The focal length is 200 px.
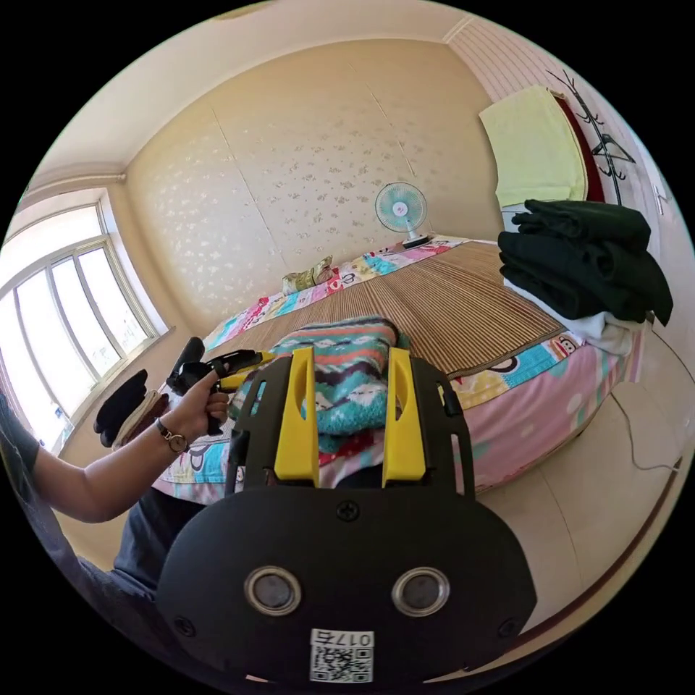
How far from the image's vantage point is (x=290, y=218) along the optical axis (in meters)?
1.581

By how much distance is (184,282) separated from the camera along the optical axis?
180.5 cm

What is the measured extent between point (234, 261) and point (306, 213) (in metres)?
0.869

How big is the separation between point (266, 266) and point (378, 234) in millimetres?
1115

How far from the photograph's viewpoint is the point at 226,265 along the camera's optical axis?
1762 mm

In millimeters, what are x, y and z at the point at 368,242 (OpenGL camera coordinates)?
(182, 1046, -1702)

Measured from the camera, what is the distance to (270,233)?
1639 mm

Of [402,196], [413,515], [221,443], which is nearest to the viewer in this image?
[413,515]

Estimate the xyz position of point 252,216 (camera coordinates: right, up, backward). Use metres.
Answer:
(-0.913, 1.324, -1.538)

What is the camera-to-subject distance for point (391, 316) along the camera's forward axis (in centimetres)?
65.5

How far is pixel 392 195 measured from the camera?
125.1 cm

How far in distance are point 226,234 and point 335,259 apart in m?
1.146

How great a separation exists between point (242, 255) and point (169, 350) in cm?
125.5

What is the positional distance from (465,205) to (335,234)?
128.3 cm

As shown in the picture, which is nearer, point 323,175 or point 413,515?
point 413,515

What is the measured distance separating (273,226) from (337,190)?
677mm

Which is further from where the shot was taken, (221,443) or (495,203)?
(495,203)

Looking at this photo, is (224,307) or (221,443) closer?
(221,443)

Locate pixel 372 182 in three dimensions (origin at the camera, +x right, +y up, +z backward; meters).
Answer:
(0.212, 1.519, -1.400)

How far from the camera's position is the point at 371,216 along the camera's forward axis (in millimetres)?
1575

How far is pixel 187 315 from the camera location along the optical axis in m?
2.005

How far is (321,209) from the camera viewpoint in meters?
1.544

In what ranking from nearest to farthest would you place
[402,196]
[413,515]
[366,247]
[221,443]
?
[413,515] → [221,443] → [402,196] → [366,247]
